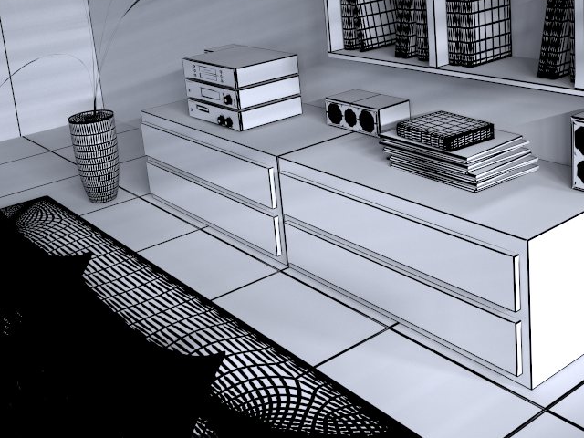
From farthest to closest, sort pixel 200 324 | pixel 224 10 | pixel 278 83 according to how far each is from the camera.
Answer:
pixel 224 10 → pixel 278 83 → pixel 200 324

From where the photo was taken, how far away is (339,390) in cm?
146

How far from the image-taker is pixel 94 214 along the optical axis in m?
3.91

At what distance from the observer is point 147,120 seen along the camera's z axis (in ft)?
12.6

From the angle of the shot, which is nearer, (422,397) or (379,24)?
(422,397)

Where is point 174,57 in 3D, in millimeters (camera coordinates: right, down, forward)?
(-686, -933, 4623)

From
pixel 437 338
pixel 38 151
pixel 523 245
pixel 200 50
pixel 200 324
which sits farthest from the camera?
pixel 38 151

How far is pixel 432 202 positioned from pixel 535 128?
0.53 metres

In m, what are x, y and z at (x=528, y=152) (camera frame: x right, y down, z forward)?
(0.78, -0.21, 2.62)

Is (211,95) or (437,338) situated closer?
(437,338)

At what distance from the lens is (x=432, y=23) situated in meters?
2.54

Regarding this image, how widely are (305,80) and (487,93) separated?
108 cm

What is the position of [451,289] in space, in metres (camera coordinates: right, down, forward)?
(0.48, 0.21, 2.47)

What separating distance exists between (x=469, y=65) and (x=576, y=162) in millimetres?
453

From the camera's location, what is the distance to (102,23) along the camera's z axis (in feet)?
17.4

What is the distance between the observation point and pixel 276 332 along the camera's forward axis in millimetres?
2748

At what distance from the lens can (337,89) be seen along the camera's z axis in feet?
11.5

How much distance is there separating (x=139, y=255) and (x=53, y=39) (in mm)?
3715

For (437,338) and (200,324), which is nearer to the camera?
(200,324)

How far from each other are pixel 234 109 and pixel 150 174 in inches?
31.5

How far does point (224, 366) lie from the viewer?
1.55 meters

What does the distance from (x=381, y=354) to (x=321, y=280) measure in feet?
1.72

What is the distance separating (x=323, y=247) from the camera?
2.91m
